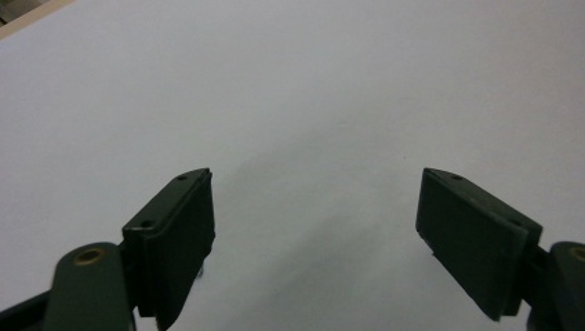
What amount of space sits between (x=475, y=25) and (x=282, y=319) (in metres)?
0.197

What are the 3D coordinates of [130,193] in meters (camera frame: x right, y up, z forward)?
(-0.093, -0.016, 0.171)

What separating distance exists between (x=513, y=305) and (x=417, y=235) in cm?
6.2

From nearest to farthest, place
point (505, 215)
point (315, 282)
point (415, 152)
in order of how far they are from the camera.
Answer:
point (505, 215) < point (315, 282) < point (415, 152)

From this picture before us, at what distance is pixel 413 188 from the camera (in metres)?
0.139

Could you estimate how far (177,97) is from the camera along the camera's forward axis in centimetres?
20.4

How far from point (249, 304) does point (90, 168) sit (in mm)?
136

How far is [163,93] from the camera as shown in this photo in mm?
209

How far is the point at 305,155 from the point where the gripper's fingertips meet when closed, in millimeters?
49

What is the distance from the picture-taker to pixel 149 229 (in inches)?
2.57

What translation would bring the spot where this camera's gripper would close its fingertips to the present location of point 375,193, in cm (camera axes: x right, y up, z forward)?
(3.0, -0.6, 2.8)

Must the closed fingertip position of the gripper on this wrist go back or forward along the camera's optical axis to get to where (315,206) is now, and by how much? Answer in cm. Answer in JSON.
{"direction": "forward", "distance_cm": 3.1}

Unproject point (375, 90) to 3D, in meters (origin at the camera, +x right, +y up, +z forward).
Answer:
(0.048, 0.044, 0.173)

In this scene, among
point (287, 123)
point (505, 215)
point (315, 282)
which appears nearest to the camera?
point (505, 215)

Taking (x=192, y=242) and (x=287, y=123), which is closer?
(x=192, y=242)

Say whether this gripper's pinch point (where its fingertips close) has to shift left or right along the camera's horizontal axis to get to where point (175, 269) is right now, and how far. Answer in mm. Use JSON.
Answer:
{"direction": "left", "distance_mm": 38}

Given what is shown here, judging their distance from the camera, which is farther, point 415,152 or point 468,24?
point 468,24

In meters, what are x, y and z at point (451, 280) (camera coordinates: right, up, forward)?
(0.063, -0.046, 0.118)

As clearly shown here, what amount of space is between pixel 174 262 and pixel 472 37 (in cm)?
19.8

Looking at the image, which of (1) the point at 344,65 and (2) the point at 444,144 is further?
(1) the point at 344,65

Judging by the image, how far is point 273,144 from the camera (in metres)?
0.168

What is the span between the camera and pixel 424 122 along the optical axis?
156 mm

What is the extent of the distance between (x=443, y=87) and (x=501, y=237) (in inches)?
4.74

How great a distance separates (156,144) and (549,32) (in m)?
0.238

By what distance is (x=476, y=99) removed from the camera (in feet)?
0.511

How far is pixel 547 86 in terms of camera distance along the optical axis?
15.1cm

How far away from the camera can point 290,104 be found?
0.591ft
